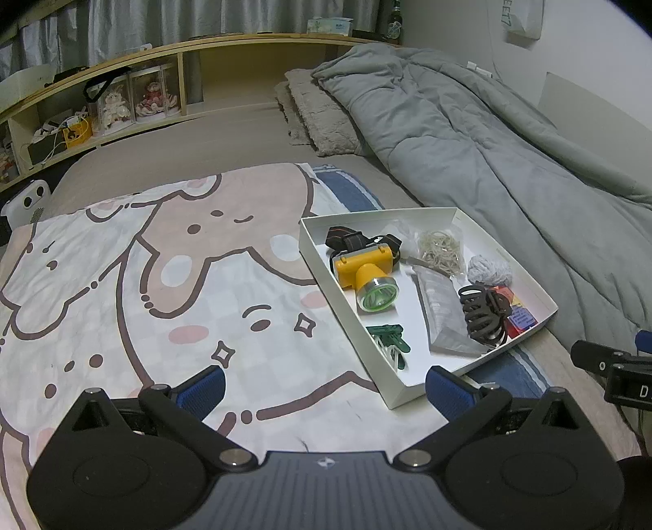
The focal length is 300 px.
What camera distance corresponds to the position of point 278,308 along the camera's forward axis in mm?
374

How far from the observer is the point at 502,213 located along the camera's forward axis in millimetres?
449

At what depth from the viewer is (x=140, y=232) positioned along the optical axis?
44.5 cm

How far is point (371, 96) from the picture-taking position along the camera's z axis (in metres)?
0.647

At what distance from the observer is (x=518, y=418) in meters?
0.080

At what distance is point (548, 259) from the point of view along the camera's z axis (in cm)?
39.0

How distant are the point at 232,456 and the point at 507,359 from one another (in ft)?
1.277

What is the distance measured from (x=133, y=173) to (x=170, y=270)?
0.441m

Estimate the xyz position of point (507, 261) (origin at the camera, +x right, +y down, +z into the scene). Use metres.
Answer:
(0.304, -0.063, 0.446)

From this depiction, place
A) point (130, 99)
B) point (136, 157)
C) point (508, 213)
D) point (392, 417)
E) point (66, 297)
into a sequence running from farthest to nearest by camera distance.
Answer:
point (130, 99) → point (136, 157) → point (508, 213) → point (66, 297) → point (392, 417)

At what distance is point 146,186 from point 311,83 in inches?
22.43

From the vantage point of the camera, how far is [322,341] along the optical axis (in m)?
0.345

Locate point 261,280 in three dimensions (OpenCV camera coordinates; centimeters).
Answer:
(-8.8, -2.5, 40.4)

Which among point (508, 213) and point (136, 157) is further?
point (136, 157)

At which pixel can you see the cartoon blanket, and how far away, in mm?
(163,285), 379 mm

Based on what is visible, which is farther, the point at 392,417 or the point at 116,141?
the point at 116,141

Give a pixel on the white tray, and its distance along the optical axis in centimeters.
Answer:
(391, 398), 28.2 centimeters

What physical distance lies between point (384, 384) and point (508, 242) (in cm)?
34.2

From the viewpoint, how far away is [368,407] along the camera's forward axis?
294 mm
